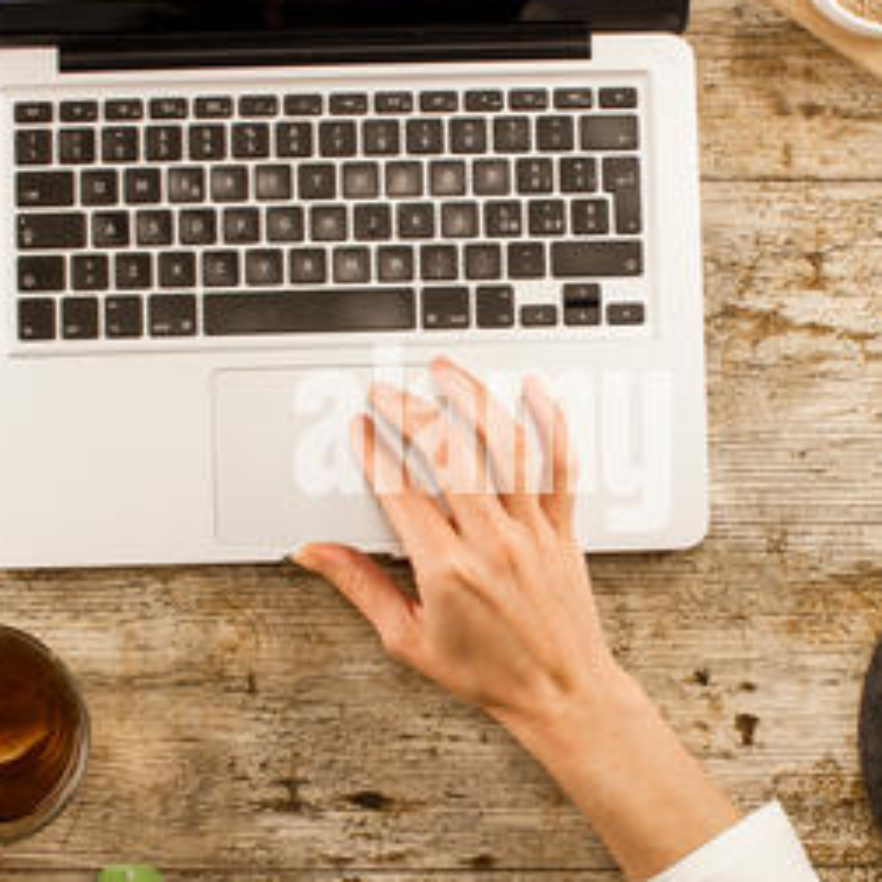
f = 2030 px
Question: Let me know the length of the laptop keyboard. Round it.
Answer: ~0.27 meters.

Question: Report the depth value at the laptop keyboard. Round it.
Answer: ~0.88 meters.

